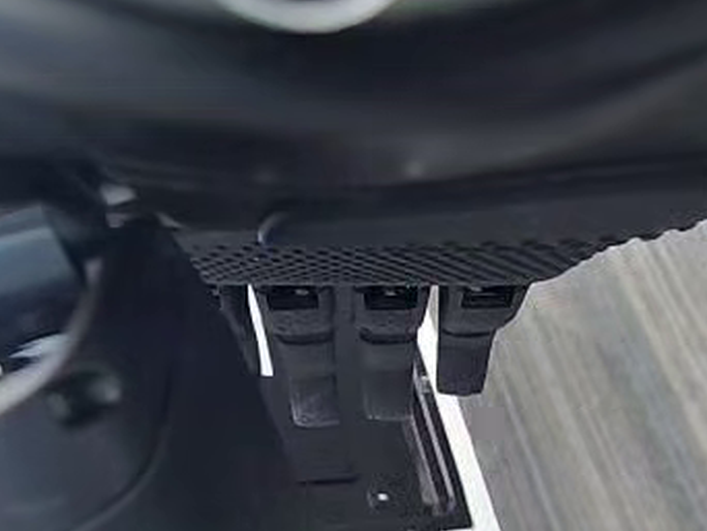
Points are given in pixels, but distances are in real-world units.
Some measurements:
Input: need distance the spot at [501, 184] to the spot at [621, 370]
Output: Somewhere around 85.7 cm.
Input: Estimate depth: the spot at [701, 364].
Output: Approximately 73.3 cm.
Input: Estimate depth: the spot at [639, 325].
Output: 81.0 cm from the camera.
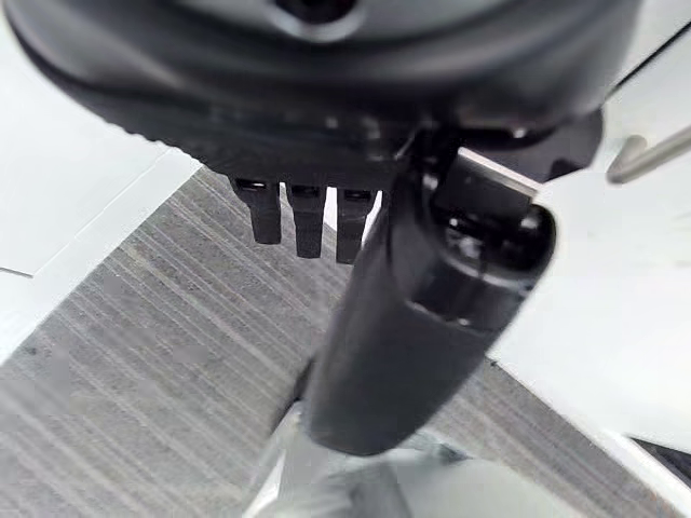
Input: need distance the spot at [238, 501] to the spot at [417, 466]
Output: Somewhere around 63.2 cm.
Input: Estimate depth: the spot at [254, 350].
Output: Approximately 61.8 cm.
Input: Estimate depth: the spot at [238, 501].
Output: 57.2 cm from the camera.
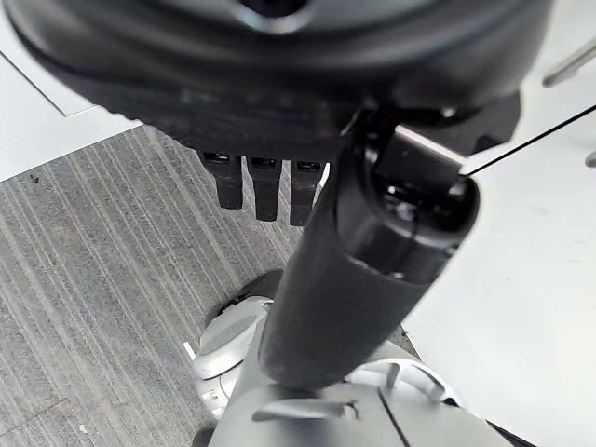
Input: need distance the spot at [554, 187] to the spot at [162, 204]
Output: Somewhere around 63.9 cm.
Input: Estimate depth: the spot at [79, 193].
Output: Approximately 57.7 cm.
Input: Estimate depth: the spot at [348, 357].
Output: 8.4 cm from the camera.
